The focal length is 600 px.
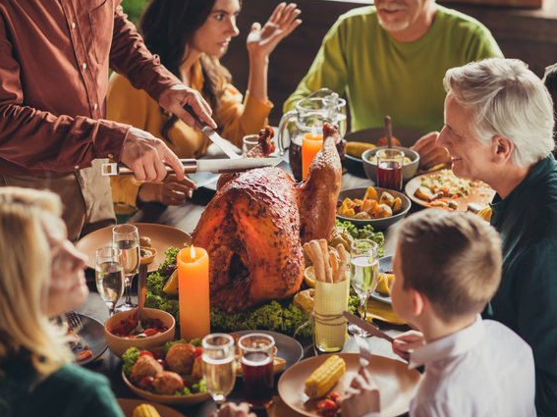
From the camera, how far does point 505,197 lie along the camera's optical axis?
180 centimetres

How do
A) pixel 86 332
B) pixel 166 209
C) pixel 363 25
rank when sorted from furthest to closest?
pixel 363 25 → pixel 166 209 → pixel 86 332

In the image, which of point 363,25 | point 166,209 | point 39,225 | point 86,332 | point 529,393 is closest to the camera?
point 39,225

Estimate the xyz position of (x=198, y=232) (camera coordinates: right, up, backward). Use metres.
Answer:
(-0.24, -0.07, -1.84)

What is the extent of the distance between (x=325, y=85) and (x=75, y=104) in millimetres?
2065

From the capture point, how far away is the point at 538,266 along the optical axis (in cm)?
151

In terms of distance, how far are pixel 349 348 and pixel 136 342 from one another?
57cm

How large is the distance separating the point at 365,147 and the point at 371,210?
67 cm

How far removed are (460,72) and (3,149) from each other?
1473 millimetres

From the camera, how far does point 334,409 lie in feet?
4.57

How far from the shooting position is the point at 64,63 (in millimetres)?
2116

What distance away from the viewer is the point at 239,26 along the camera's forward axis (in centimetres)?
529

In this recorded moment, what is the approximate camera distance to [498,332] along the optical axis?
1.41m

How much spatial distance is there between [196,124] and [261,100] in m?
1.01

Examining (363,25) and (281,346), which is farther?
(363,25)

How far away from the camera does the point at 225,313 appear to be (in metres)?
1.79

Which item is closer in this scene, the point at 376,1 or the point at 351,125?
the point at 376,1

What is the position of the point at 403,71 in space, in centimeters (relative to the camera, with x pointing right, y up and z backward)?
(79, 88, -378)

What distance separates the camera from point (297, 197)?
6.73 ft

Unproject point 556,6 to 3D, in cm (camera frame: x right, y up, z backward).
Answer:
(204, 148, -433)

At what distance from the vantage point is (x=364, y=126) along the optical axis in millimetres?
4022

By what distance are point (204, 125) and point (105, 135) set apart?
0.61 meters

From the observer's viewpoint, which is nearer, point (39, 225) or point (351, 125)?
point (39, 225)
